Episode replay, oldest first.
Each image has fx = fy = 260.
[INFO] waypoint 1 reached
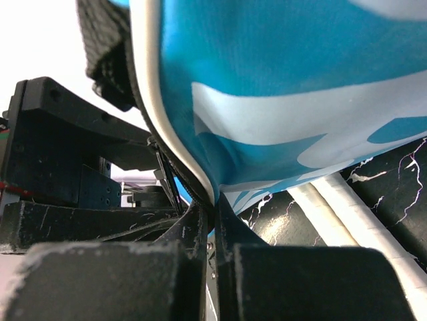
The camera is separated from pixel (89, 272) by 0.03 metres.
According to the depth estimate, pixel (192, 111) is 0.09 metres from the camera.
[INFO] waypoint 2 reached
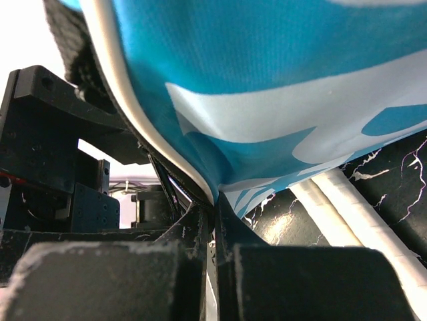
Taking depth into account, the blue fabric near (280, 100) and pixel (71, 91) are 0.13 metres apart.
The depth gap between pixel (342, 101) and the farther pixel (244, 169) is 0.03 metres.
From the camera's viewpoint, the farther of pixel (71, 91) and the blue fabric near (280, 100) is pixel (71, 91).
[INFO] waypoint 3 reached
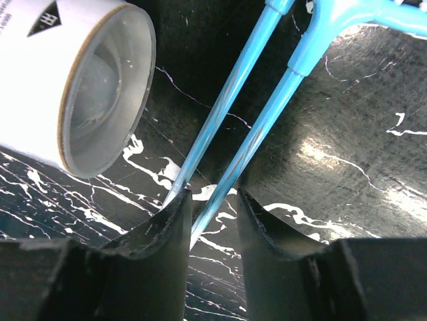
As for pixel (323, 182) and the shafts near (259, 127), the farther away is pixel (323, 182).
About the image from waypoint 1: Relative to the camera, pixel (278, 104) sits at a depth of 0.10 metres.
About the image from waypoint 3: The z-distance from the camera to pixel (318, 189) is 0.15 metres.
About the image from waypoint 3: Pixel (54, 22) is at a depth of 0.07 metres.
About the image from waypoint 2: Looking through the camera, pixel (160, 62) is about 0.06 metres away.
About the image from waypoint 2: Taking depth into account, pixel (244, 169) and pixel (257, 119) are 0.04 metres apart.
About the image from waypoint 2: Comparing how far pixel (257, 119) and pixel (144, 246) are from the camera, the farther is pixel (257, 119).
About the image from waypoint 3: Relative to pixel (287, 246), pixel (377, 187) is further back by 0.07 metres.
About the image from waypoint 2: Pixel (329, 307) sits 0.03 metres from the camera.
